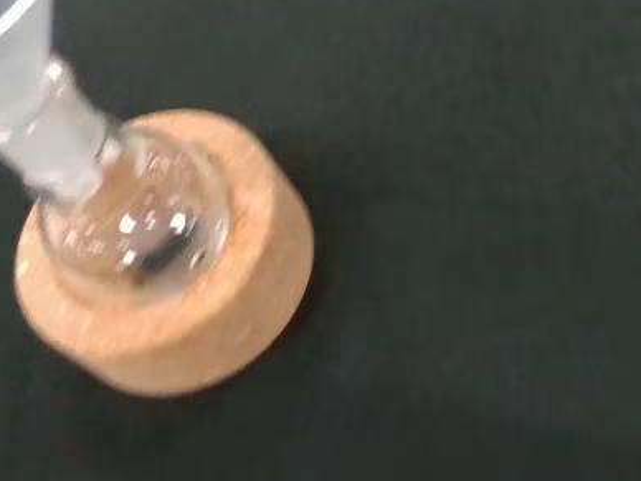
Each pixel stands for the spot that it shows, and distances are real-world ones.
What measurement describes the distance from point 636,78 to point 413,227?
0.260ft

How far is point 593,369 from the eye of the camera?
25.2cm

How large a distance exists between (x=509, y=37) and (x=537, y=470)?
0.139 meters

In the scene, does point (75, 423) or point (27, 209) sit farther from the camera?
point (27, 209)

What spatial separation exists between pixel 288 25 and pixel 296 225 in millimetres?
94

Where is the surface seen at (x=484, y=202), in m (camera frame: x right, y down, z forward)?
(0.047, -0.011, 0.287)

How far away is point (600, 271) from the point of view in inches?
10.40

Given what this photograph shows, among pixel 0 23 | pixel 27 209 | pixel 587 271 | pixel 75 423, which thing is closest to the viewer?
pixel 0 23

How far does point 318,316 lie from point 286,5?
124 mm

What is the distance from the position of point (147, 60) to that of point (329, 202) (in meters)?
0.101

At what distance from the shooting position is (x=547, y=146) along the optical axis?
0.949ft

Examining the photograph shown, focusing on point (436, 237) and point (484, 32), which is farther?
point (484, 32)

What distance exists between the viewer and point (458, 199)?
0.290 metres

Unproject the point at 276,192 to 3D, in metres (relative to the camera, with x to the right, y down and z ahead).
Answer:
(-0.012, -0.013, 0.277)

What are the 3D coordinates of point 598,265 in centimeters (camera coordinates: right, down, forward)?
(7.4, 0.7, 26.5)

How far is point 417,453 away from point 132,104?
0.545 ft

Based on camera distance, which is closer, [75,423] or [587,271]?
[587,271]

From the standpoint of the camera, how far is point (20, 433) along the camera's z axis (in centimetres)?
30.2

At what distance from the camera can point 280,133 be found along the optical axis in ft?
1.069

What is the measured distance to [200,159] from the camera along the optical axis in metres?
0.278

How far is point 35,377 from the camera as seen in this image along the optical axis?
12.19 inches

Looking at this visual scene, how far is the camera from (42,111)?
22.7 centimetres

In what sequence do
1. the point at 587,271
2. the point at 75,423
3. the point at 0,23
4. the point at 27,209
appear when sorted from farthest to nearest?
1. the point at 27,209
2. the point at 75,423
3. the point at 587,271
4. the point at 0,23
